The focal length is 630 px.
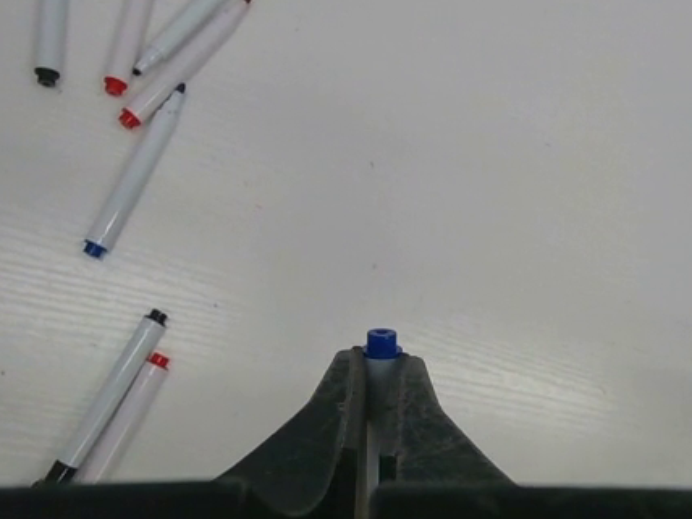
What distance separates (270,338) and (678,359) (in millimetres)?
231

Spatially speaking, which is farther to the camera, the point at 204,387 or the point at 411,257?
the point at 411,257

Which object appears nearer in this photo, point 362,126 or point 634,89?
point 362,126

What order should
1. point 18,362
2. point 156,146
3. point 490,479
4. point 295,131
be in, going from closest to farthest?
point 490,479
point 18,362
point 156,146
point 295,131

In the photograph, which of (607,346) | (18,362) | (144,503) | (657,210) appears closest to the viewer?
(144,503)

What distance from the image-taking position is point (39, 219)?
0.279 m

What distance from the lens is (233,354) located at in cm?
28.8

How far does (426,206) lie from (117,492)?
0.295 m

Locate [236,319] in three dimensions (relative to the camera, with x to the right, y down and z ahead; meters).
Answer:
(-0.049, 0.027, 0.291)

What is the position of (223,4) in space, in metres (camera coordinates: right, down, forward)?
(-0.057, -0.121, 0.313)

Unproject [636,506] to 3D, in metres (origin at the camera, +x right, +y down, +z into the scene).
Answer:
(0.015, 0.013, 0.031)

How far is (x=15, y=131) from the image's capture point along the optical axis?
0.282m

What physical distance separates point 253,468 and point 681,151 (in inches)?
14.47

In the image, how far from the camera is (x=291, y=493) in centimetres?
7.0

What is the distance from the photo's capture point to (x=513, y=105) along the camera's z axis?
0.343 m

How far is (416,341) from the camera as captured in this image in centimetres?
30.8

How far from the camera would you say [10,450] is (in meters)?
0.262

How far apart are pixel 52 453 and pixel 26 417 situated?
0.018 m

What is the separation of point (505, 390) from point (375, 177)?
12.7 centimetres

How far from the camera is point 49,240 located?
0.278m

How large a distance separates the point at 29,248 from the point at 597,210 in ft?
0.923

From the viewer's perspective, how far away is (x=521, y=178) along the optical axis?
0.337 meters
